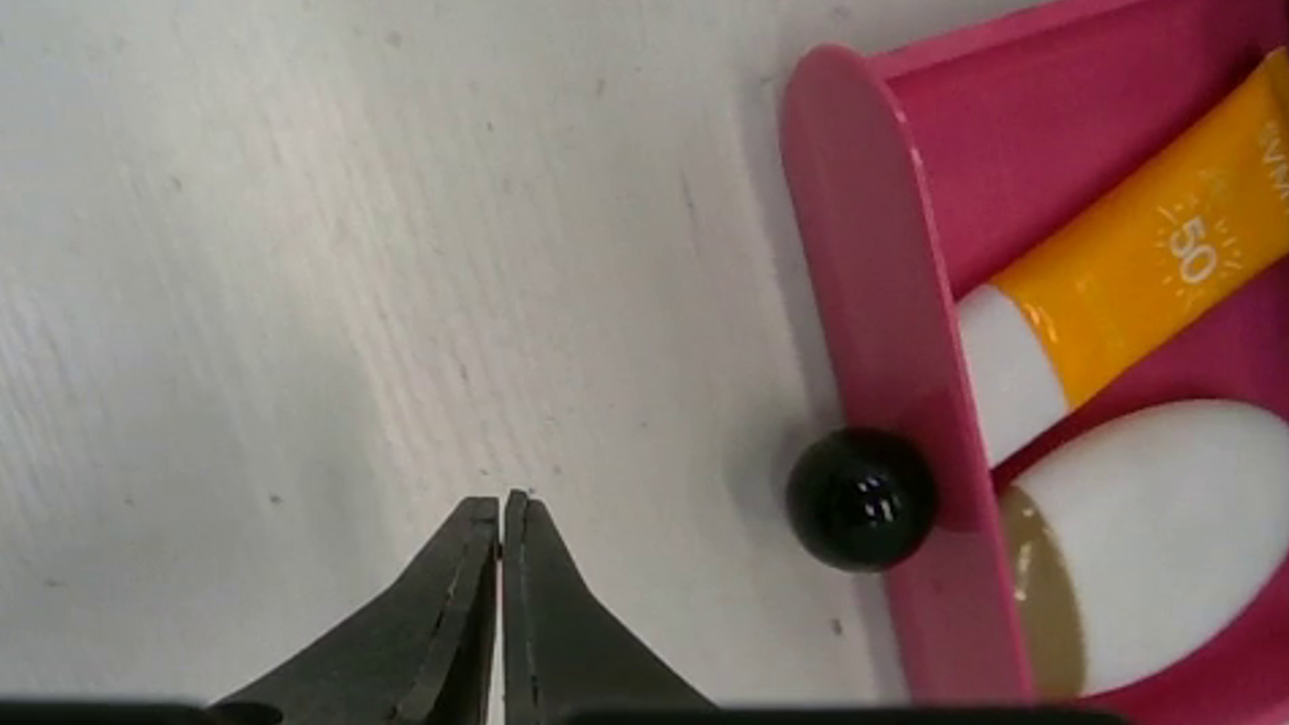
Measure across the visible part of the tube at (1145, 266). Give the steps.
Real size: about 3.4 cm
Edges: (1097, 205), (1190, 322)
Apparent size = sqrt((1190 - 1097)^2 + (322 - 205)^2) = 149 px
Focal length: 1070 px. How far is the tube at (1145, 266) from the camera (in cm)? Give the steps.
Distance = focal length * real size / apparent size = 1070 * 3.4 / 149 = 24.4 cm
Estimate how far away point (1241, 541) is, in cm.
24.0
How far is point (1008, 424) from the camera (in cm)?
22.6
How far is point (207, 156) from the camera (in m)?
0.195
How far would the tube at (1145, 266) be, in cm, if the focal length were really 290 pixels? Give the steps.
Distance = focal length * real size / apparent size = 290 * 3.4 / 149 = 6.6 cm
